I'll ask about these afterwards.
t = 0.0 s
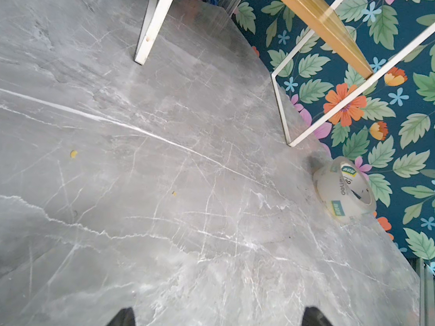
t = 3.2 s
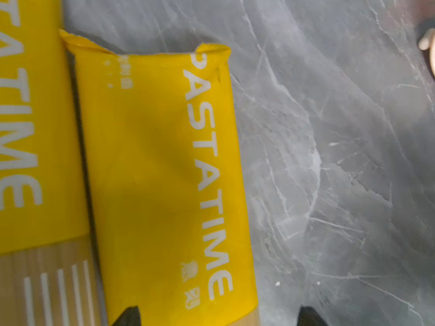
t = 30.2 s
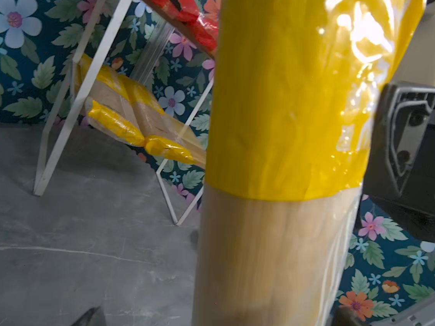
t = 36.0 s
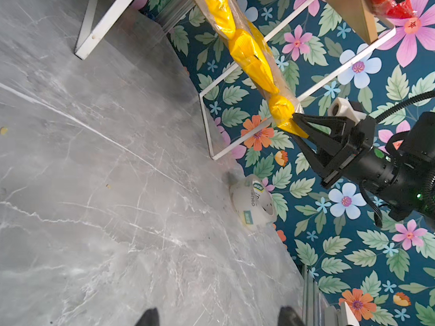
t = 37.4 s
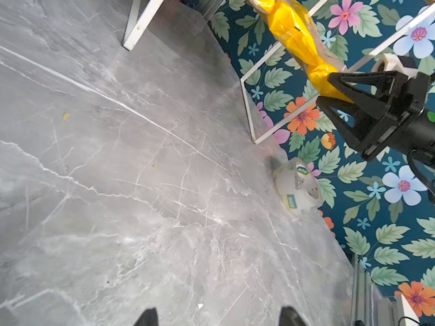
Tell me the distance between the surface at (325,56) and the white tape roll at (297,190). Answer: Around 22.0 centimetres, point to point.
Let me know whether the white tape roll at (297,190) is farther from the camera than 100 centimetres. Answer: no
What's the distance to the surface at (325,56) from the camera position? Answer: Roughly 35.3 centimetres.
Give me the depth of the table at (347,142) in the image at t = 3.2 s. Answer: It's about 22.8 centimetres away.
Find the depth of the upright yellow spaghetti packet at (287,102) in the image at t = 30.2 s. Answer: 6.5 centimetres, roughly.
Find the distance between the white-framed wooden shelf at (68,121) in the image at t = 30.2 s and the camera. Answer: About 38.5 centimetres from the camera.
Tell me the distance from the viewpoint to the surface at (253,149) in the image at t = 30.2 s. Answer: It's 6.8 centimetres away.
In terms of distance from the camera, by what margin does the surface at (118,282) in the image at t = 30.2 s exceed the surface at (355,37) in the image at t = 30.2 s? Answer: Something like 31.8 centimetres.
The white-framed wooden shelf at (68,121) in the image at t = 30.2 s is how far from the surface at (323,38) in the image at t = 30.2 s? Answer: 40.4 centimetres or so.
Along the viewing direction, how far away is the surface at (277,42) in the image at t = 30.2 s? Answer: It's 6.2 centimetres away.
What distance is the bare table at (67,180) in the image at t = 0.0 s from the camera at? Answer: Roughly 20.7 centimetres.
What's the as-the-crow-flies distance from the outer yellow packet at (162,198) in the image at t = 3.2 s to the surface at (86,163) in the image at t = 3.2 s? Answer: That's roughly 4.0 centimetres.
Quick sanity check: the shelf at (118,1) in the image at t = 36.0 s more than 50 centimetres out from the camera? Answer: no
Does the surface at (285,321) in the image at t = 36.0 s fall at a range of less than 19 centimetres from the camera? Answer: yes
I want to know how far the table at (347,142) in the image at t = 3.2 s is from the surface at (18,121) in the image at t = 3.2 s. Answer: Straight line: 23.0 centimetres.
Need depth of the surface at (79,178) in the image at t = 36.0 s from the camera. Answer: It's 24.9 centimetres away.
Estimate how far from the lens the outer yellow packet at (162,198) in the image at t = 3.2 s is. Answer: 12.8 centimetres from the camera.
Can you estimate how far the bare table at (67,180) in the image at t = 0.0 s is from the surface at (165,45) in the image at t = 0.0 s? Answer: Estimated: 26.3 centimetres.
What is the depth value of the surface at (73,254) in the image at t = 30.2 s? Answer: It's roughly 37.7 centimetres from the lens.
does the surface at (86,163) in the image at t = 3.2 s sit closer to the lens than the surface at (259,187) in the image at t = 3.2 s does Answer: yes
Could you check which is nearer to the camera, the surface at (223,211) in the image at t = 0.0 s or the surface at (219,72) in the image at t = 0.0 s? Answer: That would be the surface at (223,211) in the image at t = 0.0 s.
